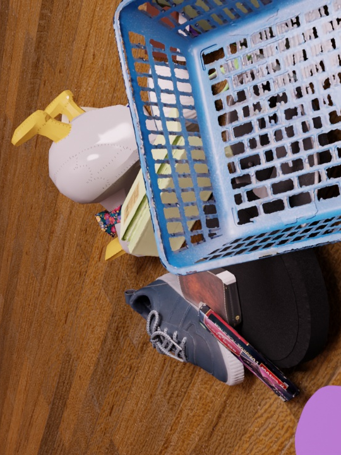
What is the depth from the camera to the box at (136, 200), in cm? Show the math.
Edges: (196, 135), (136, 256)
Actual size across the view ≈ 16.7 cm
Size in the image = √((196 − 136)² + (256 − 135)²) = 135 px
Focal length ≈ 580 px
Distance = focal length × actual size ÷ size in the image = 580 × 16.7 ÷ 135 = 71.7 cm
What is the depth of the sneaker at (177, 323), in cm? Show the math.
Edges: (153, 281), (232, 385)
Actual size across the view ≈ 18.2 cm
Size in the image = √((232 − 153)² + (385 − 281)²) = 131 px
Distance = focal length × actual size ÷ size in the image = 580 × 18.2 ÷ 131 = 80.6 cm
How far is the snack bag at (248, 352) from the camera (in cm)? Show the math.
Edges: (198, 311), (294, 397)
Actual size across the view ≈ 15.6 cm
Size in the image = √((294 − 198)² + (397 − 311)²) = 129 px
Distance = focal length × actual size ÷ size in the image = 580 × 15.6 ÷ 129 = 70.1 cm
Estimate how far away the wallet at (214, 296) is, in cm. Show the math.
Edges: (182, 294), (238, 294)
Actual size across the view ≈ 7.2 cm
Size in the image = 238 − 182 = 56 px
Distance = focal length × actual size ÷ size in the image = 580 × 7.2 ÷ 56 = 74.6 cm
